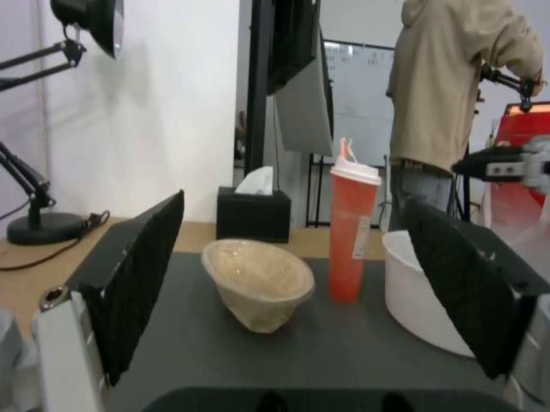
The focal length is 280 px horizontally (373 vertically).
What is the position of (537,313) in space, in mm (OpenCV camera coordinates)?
(70, 21, 73)

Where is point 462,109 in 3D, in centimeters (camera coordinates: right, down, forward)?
(83.6, -32.5, 122.1)

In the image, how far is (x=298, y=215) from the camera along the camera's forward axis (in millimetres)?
3036

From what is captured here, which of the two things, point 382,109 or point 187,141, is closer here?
point 187,141

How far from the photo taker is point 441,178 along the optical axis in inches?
50.97

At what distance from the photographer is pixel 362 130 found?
281.9cm

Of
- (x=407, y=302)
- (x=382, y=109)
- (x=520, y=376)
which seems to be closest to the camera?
(x=520, y=376)

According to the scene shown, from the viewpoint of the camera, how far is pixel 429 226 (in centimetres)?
11.0

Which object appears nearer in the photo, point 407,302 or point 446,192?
point 407,302

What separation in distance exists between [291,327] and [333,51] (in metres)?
2.62

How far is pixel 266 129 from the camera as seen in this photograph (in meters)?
2.84

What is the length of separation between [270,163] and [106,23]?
234.0cm

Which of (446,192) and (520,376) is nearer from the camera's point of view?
(520,376)

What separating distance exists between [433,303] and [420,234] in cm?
35.7

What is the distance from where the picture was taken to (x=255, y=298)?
14.35 inches

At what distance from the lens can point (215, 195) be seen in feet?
2.87

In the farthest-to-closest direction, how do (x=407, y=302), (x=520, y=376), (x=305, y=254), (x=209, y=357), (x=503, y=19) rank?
(x=503, y=19), (x=305, y=254), (x=407, y=302), (x=209, y=357), (x=520, y=376)

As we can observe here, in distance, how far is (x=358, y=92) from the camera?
2.76 metres

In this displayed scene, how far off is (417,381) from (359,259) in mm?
173

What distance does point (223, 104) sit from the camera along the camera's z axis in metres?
0.84

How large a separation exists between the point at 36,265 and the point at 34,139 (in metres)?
0.39

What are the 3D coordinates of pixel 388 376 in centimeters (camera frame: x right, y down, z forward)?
(15.4, 17.1, 37.0)

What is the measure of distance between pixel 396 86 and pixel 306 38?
855 mm
